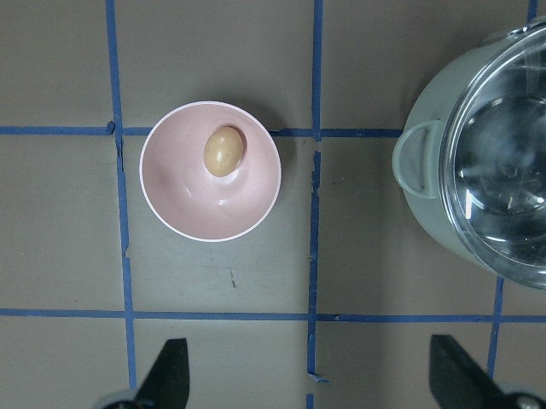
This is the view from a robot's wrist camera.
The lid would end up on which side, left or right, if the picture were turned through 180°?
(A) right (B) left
B
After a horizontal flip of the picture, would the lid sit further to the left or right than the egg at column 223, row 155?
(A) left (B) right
A
